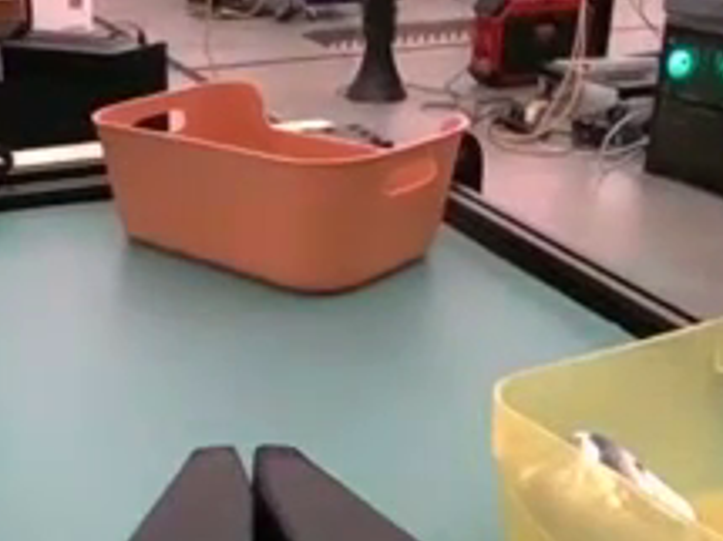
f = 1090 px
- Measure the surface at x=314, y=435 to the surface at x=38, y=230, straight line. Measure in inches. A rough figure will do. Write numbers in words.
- twelve inches
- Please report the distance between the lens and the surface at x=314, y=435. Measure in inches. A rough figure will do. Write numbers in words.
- eighteen inches
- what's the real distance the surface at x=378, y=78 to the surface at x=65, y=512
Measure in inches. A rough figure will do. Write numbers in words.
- one hundred sixty-five inches
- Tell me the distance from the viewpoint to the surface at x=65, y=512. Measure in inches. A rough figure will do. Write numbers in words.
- sixteen inches
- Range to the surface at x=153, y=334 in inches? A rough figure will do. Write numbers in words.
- twenty-two inches
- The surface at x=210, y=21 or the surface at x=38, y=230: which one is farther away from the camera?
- the surface at x=210, y=21
